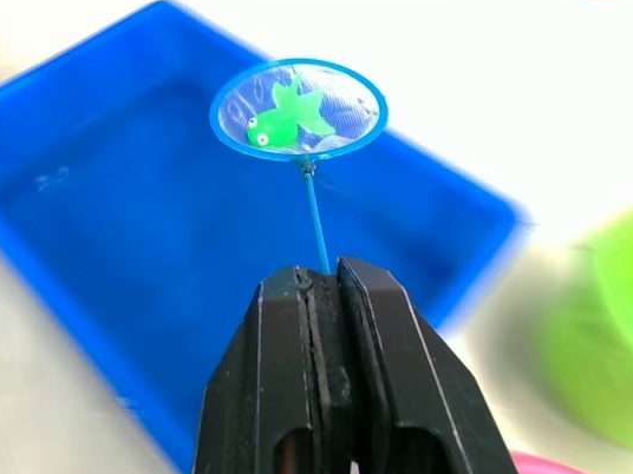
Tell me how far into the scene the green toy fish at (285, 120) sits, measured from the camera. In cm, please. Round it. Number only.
19
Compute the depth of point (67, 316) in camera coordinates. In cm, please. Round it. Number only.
21
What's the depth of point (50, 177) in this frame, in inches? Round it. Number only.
12
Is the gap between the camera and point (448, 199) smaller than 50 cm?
yes
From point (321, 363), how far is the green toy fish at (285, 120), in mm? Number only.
144
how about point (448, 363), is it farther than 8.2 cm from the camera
no
